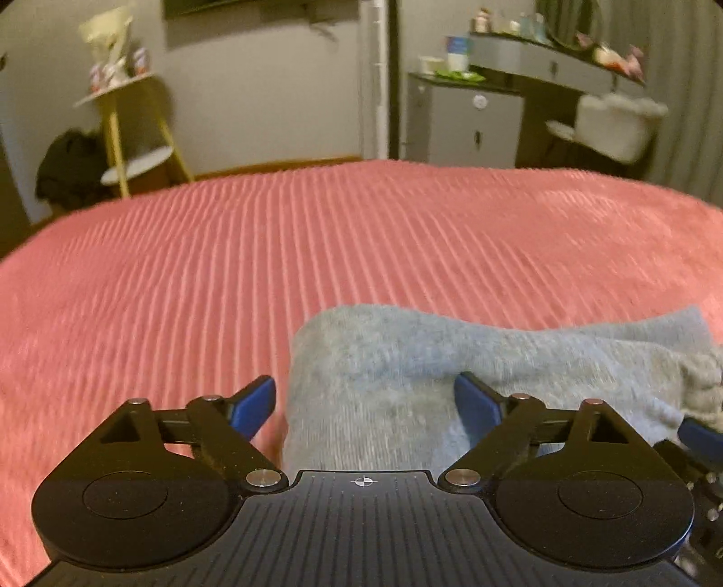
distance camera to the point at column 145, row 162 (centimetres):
123
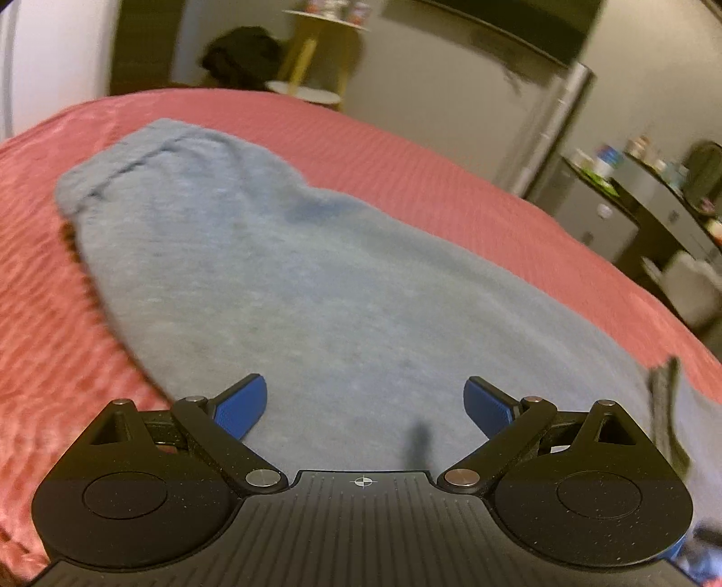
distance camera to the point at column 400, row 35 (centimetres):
135
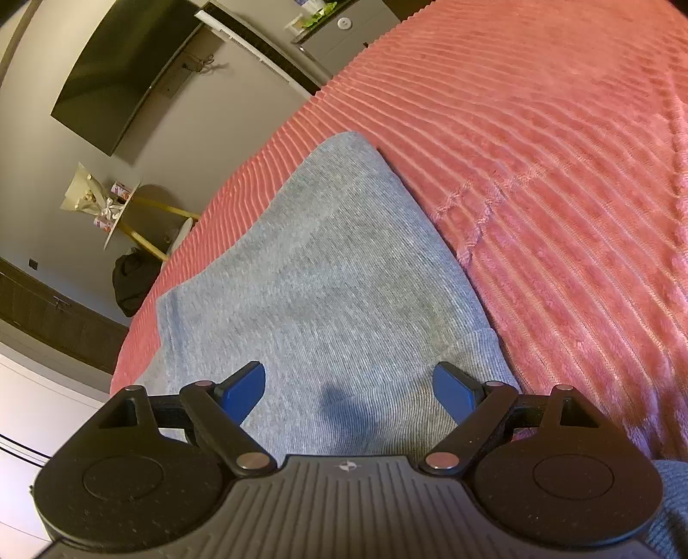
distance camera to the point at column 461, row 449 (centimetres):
6
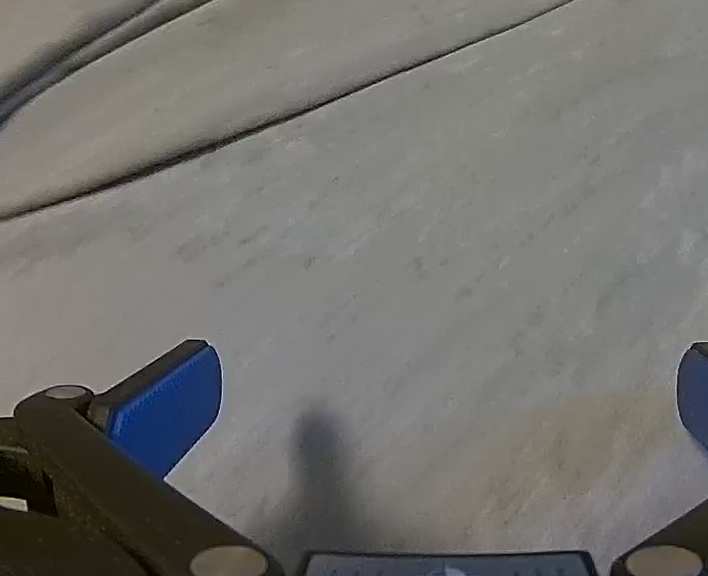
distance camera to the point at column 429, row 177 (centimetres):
20
